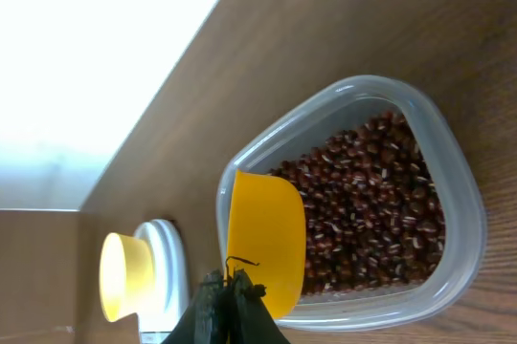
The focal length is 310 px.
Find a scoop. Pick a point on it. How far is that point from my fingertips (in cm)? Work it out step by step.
Where the fingertips would meet: at (230, 285), depth ≈ 9.5 cm
Scoop: at (266, 233), depth ≈ 12.2 cm
Forward = object depth - fingertip depth = 12.2 - 9.5 = 2.7 cm
Right of the fingertips ≈ 1.4 cm
Down from the fingertips ≈ -1.0 cm
Distance = sqrt(forward^2 + right^2 + down^2) = sqrt(2.7^2 + 1.4^2 + (-1.0)^2) = 3.2 cm
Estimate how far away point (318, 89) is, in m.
0.271
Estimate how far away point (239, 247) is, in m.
0.117
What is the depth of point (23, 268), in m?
1.032
